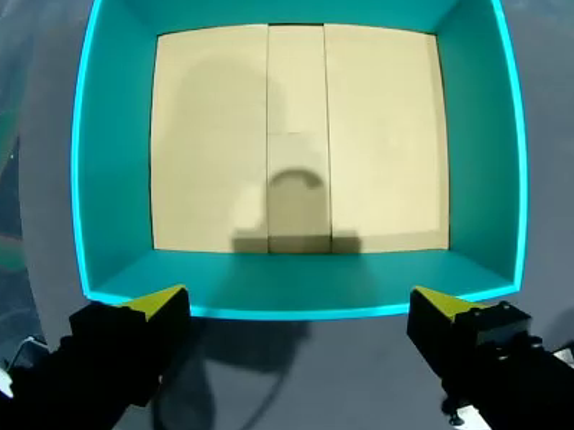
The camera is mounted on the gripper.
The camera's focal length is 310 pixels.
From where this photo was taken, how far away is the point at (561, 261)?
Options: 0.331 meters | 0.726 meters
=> 0.331 meters
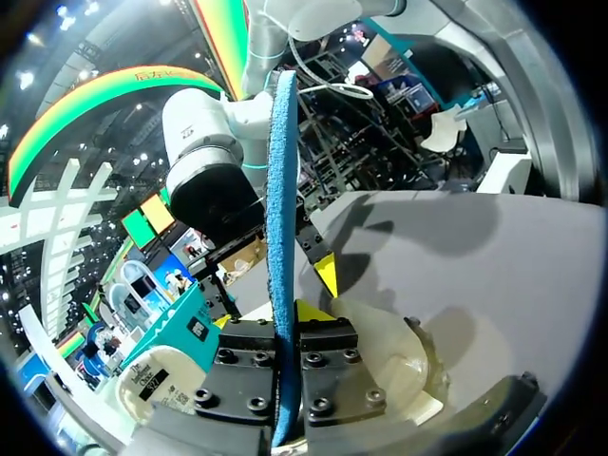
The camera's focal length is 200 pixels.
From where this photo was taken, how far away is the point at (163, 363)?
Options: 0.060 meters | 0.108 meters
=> 0.108 meters
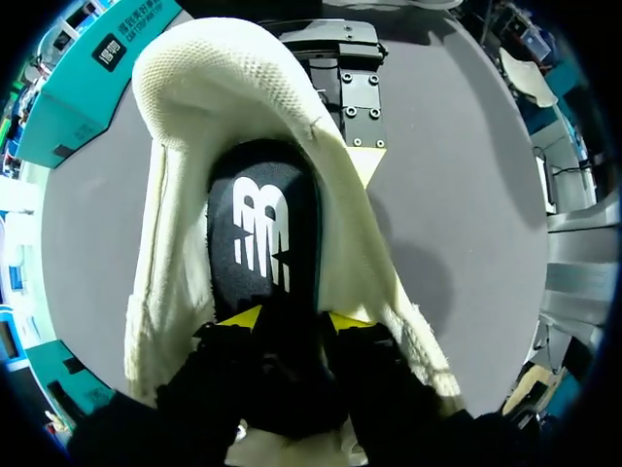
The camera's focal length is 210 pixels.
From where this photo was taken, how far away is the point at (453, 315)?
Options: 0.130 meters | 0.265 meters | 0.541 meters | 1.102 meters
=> 0.130 meters
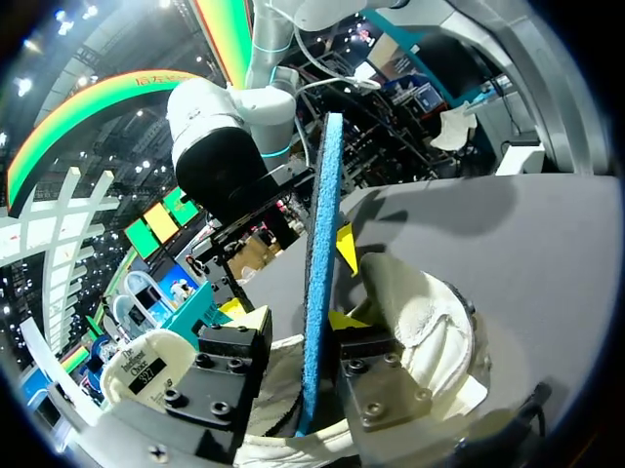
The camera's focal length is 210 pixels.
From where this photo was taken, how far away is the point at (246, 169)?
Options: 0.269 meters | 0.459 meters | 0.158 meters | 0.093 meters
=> 0.158 meters
